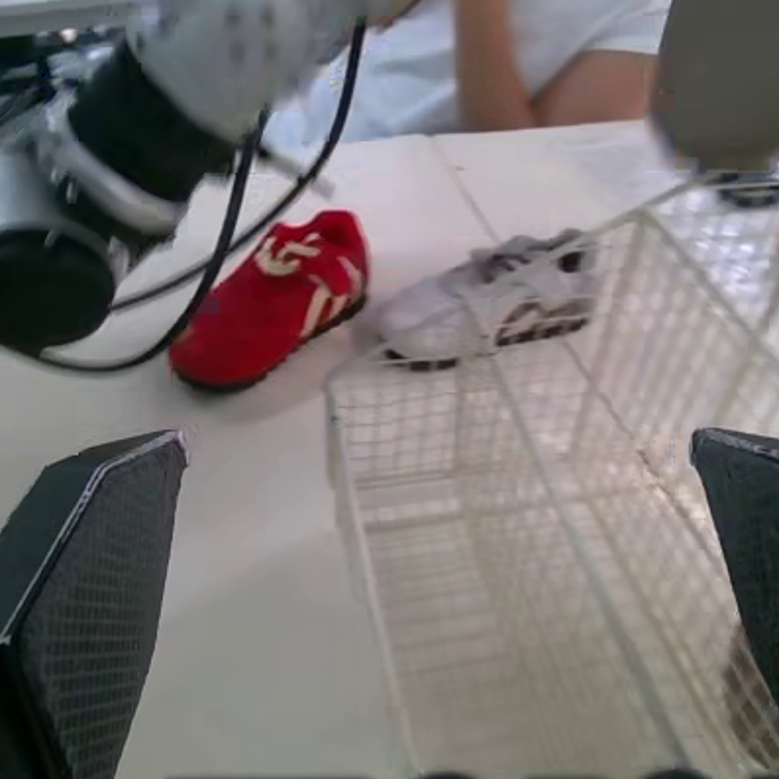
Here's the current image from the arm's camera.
For a two-finger grasp, how wide is the red shoe? I need it in cm.
The span of the red shoe from edge to edge is 6.9 cm.
How long is the red shoe in actual size? I need it in cm.
The object referred to as the red shoe is roughly 15.7 cm long.
What depth does the camera see the red shoe at? I need it in cm.
In camera coordinates, the red shoe has a depth of 48.9 cm.
